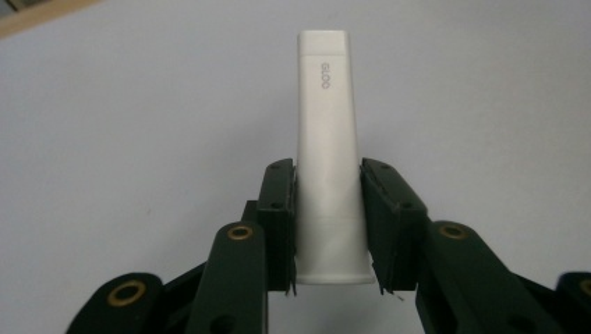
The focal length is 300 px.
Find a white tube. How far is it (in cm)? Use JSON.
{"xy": [331, 242], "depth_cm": 8.3}
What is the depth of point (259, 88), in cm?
19.5
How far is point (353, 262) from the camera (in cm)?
8.3
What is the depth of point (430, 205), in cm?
14.7
